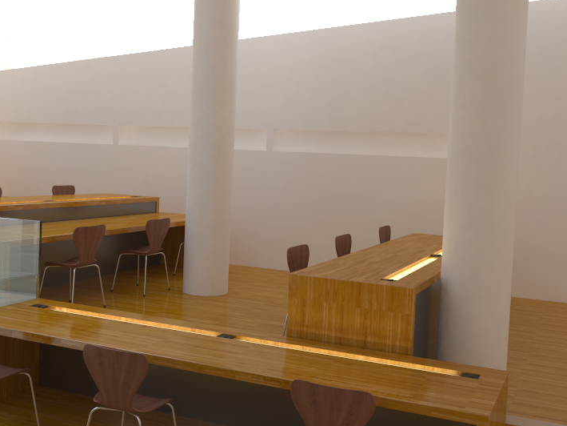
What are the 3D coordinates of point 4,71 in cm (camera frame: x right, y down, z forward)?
(-391, -198, 986)

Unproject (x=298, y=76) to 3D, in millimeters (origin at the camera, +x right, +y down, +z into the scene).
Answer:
(174, -1565, 8090)

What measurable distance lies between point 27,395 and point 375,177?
14.3 ft

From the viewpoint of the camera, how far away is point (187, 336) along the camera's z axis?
4.16 m

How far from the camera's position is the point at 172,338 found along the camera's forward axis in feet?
13.5

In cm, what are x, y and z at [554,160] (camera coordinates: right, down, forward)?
(269, -52, 705)

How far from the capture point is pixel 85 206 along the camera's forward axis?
7119mm

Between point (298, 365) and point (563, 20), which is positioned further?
point (563, 20)

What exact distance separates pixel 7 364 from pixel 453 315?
2.92m

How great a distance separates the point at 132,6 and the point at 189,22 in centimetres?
91

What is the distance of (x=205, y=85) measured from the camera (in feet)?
21.1

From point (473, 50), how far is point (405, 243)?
232cm

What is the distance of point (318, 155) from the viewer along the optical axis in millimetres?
8042

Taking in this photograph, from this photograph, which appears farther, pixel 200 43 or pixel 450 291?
pixel 200 43

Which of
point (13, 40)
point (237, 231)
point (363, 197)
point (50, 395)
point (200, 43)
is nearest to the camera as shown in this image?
point (50, 395)

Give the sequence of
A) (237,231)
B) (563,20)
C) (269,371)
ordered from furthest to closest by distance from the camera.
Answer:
1. (237,231)
2. (563,20)
3. (269,371)

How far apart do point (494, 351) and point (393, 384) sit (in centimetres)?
112

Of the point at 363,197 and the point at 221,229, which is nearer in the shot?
the point at 221,229

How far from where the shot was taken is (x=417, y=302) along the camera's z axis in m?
4.10

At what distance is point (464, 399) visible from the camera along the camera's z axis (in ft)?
10.7

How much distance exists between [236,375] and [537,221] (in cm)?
460

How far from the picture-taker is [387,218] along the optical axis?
25.5 feet

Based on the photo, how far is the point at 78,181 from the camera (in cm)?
942
